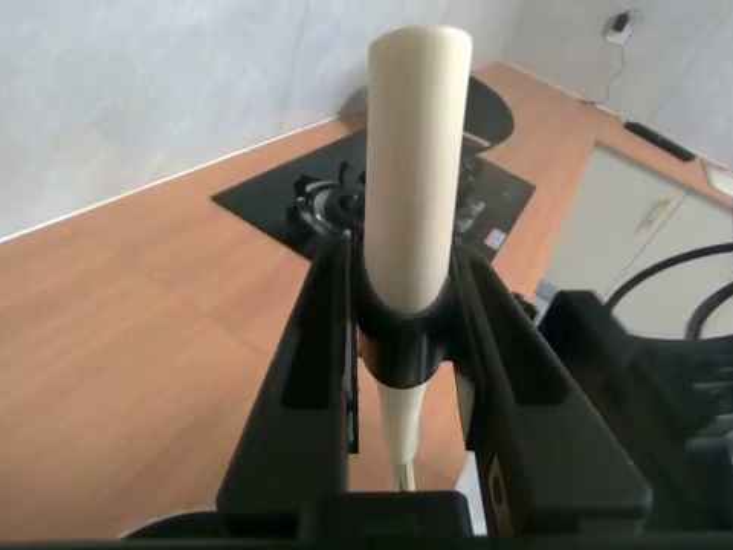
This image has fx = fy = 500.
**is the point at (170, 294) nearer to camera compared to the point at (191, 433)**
no

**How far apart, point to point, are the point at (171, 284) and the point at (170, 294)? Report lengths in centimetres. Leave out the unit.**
1.4

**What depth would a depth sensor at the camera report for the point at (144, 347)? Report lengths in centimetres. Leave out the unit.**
50.4

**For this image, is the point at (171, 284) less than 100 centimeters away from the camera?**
yes

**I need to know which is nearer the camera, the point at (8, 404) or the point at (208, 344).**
point at (8, 404)

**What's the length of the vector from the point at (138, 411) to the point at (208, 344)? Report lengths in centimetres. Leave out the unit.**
10.4

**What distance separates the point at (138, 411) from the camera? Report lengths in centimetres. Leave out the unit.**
45.1

